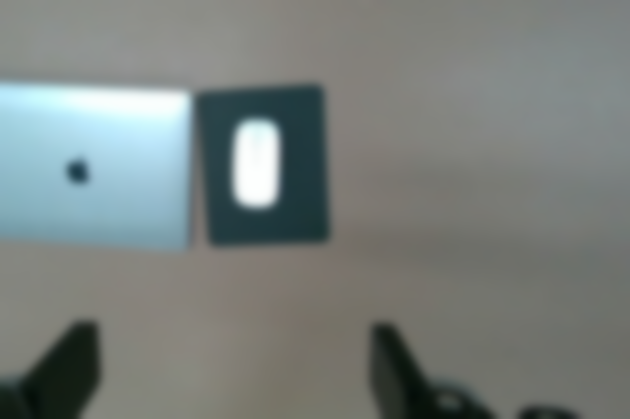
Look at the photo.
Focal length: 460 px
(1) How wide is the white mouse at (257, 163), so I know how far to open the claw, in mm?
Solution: 57 mm
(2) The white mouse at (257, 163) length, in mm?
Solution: 113 mm
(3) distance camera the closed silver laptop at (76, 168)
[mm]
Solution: 613 mm
